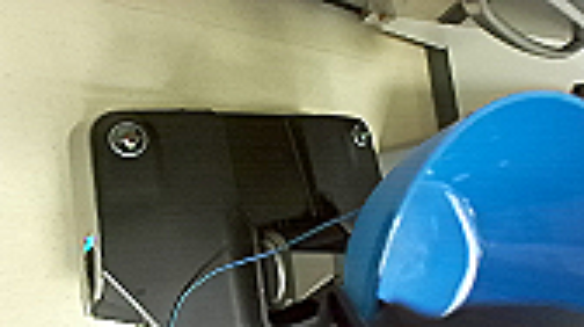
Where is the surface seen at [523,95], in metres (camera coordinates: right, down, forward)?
(0.101, -0.030, 0.138)

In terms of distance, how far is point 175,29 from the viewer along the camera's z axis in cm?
88.1

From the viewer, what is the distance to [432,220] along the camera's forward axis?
0.597 ft

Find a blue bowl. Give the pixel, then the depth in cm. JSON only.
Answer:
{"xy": [488, 217], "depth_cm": 18.7}

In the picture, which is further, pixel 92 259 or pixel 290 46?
pixel 290 46

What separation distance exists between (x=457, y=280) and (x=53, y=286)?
767mm

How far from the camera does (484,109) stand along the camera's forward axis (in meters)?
0.14

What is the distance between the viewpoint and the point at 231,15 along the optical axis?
3.236ft

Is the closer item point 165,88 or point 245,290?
point 245,290

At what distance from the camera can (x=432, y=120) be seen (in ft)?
5.08

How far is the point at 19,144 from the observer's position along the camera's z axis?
0.66 meters

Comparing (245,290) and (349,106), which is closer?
(245,290)

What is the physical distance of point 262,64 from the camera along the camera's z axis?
102.4 centimetres

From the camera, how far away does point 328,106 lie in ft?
3.82

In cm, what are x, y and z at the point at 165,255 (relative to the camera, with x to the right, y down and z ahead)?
(-19.7, 14.4, 48.9)

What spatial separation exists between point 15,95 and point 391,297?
33.19 inches

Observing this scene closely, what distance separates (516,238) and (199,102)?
83.3 cm

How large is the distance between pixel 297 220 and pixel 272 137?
7.62 inches
